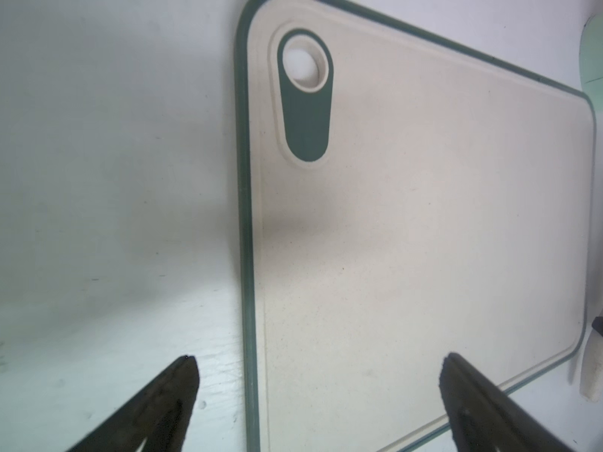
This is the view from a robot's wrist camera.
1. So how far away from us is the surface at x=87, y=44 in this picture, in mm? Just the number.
110
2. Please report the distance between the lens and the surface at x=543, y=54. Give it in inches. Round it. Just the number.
9
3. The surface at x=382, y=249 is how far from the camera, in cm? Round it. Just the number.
17
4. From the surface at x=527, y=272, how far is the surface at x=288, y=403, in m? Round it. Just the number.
0.25
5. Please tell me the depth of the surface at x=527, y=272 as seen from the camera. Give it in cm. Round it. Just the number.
23
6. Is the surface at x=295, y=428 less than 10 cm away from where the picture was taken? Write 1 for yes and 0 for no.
0
